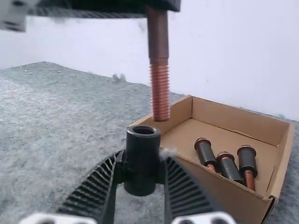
distance from the black sleeve at (141, 156) to the spot at pixel (117, 136) is roughly 19.0 centimetres
In this image, the depth of the black sleeve at (141, 156) is roughly 10.9 centimetres.
In this image, the depth of the spot at pixel (118, 72) is roughly 52.7 centimetres.
The z-distance from the camera to the spot at pixel (245, 43) is 37.2 centimetres.
From where the picture was taken, the spot at pixel (78, 209) is about 7.9 centimetres away.
Of the two, the spot at pixel (241, 57) and the spot at pixel (117, 136), the one nearest the camera is the spot at pixel (117, 136).
Of the two, the spot at pixel (200, 126) and the spot at pixel (208, 67), the farther is the spot at pixel (208, 67).
